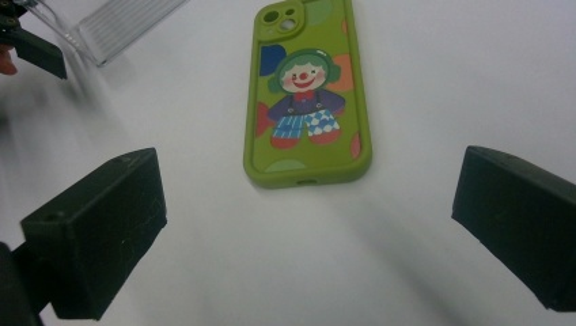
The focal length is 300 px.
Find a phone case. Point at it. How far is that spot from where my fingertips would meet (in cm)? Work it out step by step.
Where the fingertips would meet: at (310, 180), depth ~ 11.2 cm
Phone case: at (306, 141), depth ~ 17.4 cm
Forward = object depth - fingertip depth = 17.4 - 11.2 = 6.2 cm
Right of the fingertips ~ 0.2 cm
Down from the fingertips ~ -1.9 cm
Straight-line distance = sqrt(forward**2 + right**2 + down**2) = sqrt(6.2**2 + 0.2**2 + (-1.9)**2) = 6.5 cm
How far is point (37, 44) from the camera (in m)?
0.221
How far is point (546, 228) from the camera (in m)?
0.064
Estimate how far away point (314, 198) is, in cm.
17.0
